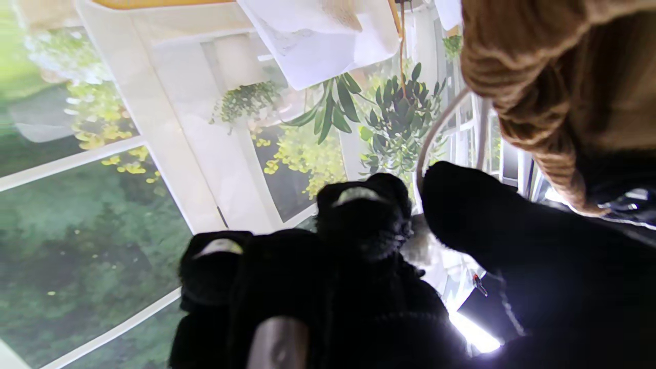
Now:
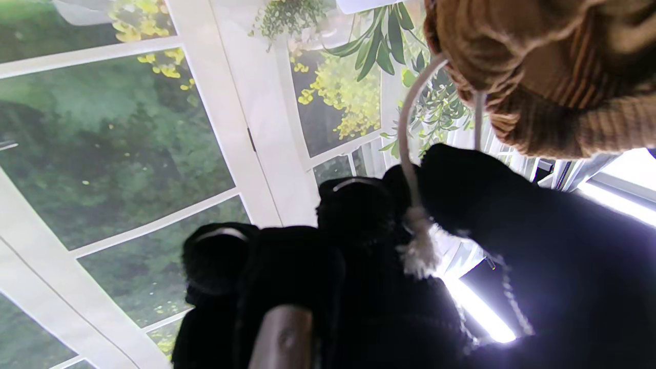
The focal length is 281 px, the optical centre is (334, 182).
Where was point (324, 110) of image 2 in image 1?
[291, 176]
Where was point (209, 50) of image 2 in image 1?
[173, 143]
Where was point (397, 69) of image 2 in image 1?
[353, 128]
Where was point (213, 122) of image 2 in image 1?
[182, 207]
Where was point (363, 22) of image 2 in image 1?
[315, 94]
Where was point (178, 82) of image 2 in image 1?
[143, 176]
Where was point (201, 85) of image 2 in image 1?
[167, 175]
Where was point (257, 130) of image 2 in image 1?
[227, 207]
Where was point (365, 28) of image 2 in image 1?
[317, 99]
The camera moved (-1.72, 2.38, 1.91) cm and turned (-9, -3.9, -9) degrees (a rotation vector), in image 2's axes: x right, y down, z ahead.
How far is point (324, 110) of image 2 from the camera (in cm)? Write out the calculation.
Match in image 1: (291, 176)
Lens distortion: small
Without the rotation = (291, 176) rotated by (9, 3.9, 9) degrees = (315, 126)
Shift in y = 126 - 110 = 16 px
Pixels from centre = 126 - 182 = -56 px
Depth = (focal length * move down - pixels from centre * move ahead) / shift = (281 * 2.38 - (-56) * 1.91) / 16 = (668.78 - (-106.96)) / 16 = 775.74 / 16 = 48.5 cm
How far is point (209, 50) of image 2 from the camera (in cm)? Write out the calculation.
Match in image 1: (173, 143)
Lens distortion: small
Without the rotation = (173, 143) rotated by (9, 3.9, 9) degrees = (203, 75)
Shift in y = 75 - 50 = 25 px
Pixels from centre = 75 - 182 = -107 px
Depth = (focal length * move down - pixels from centre * move ahead) / shift = (281 * 2.38 - (-107) * 1.91) / 25 = (668.78 - (-204.37)) / 25 = 873.15 / 25 = 34.9 cm
